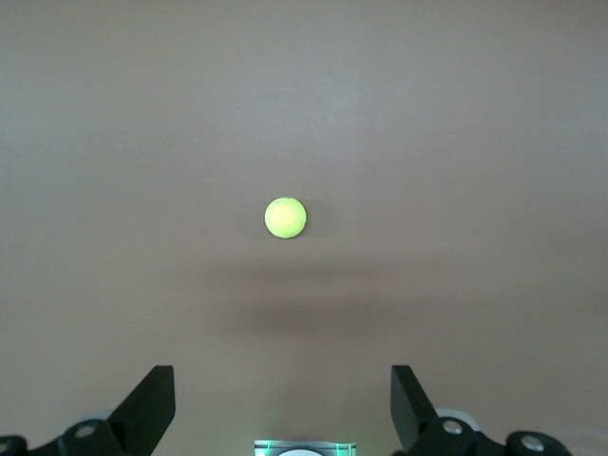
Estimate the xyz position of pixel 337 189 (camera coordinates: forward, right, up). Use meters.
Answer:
(0.614, 0.051, 0.071)

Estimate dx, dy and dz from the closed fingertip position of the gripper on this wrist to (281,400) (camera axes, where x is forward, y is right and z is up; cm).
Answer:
(51.6, -3.7, -25.0)

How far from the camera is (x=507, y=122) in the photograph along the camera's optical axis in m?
0.586

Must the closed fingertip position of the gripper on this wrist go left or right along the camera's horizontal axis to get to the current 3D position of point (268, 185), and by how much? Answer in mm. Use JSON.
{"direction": "left", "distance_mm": 54}

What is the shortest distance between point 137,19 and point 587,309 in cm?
89.2

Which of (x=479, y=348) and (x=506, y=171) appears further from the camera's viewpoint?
(x=479, y=348)

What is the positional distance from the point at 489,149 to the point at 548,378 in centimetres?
42.4

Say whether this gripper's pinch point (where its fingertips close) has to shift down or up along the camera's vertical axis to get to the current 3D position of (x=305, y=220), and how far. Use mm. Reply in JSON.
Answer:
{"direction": "up", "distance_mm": 80}

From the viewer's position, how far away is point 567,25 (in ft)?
1.834

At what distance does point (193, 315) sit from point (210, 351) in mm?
74

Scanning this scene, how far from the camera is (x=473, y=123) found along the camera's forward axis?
58.8 centimetres

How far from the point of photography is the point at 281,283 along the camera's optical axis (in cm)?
64.4

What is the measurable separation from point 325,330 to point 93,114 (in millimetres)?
538

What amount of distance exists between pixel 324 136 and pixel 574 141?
1.318 ft

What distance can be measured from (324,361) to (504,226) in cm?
39.0

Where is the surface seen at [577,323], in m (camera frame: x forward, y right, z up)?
(0.636, 0.471, -0.159)

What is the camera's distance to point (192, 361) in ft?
2.210

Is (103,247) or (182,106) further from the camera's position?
(103,247)

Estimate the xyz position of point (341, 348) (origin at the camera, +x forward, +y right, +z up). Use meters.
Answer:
(0.659, 0.062, -0.208)

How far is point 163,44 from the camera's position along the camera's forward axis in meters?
0.584

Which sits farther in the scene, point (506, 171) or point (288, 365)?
point (288, 365)

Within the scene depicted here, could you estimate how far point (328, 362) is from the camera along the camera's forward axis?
2.181 ft

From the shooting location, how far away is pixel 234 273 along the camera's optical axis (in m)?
0.644

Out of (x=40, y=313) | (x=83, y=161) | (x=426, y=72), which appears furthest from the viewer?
(x=40, y=313)

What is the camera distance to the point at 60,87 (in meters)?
0.601

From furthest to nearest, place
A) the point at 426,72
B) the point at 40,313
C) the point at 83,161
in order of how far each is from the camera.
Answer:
the point at 40,313 → the point at 83,161 → the point at 426,72

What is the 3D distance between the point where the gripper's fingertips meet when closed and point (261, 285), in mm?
487
